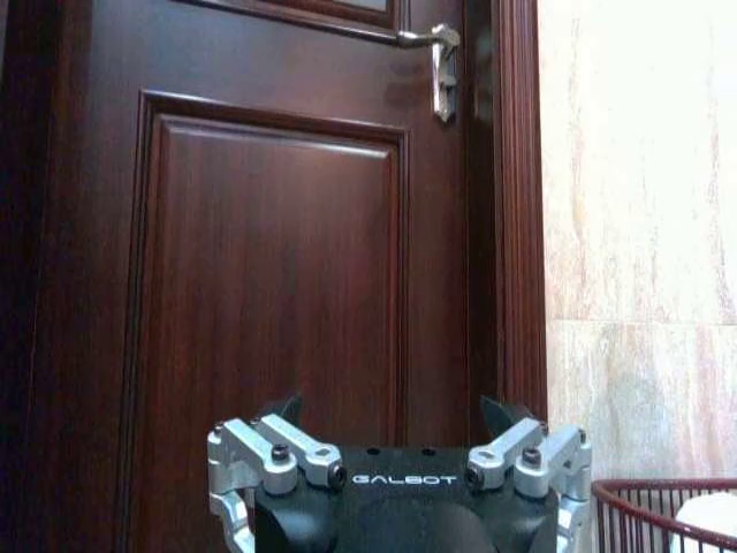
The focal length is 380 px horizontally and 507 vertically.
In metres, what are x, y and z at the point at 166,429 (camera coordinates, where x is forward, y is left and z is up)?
(0.552, 0.312, -0.166)

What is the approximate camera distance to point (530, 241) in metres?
0.589

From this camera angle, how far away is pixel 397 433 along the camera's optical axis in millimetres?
639

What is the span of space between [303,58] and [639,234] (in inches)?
25.59

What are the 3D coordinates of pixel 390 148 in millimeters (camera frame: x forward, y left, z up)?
(674, -29, 179)

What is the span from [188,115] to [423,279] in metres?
0.439

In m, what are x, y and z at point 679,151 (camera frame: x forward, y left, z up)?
(0.723, -0.594, 0.188)

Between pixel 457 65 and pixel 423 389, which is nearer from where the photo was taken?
pixel 423 389

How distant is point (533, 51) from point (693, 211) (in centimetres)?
41.1

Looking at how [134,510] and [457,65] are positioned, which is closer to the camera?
[134,510]

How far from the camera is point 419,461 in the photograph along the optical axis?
128 millimetres

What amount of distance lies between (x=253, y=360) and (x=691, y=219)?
0.833 meters

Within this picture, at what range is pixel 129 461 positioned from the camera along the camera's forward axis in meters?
0.537

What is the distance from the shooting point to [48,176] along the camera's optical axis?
0.533 meters

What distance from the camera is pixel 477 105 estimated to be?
2.206ft

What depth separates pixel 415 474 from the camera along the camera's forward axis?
0.124 meters

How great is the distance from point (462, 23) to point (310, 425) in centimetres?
62.8

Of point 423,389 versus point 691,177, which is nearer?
point 423,389

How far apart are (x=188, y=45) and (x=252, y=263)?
28.6 cm

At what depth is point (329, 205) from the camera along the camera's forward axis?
2.098 feet

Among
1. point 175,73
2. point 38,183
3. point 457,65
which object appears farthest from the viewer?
point 457,65

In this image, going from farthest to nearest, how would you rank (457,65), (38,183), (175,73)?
(457,65) > (175,73) > (38,183)

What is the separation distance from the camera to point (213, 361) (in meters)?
0.575
